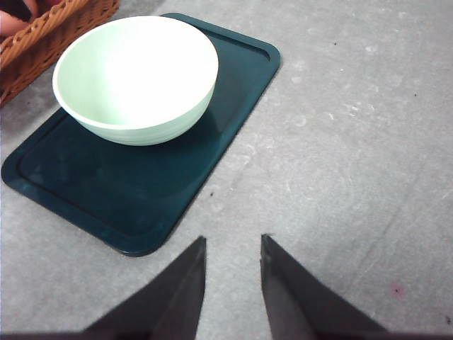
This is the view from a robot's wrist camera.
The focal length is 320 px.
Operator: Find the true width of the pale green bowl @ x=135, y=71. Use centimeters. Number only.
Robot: 12.6
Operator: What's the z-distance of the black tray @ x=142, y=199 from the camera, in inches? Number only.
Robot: 10.5
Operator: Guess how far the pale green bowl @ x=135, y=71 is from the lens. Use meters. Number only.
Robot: 0.313
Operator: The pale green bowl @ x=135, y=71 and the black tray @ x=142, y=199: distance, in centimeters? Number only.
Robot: 13.1
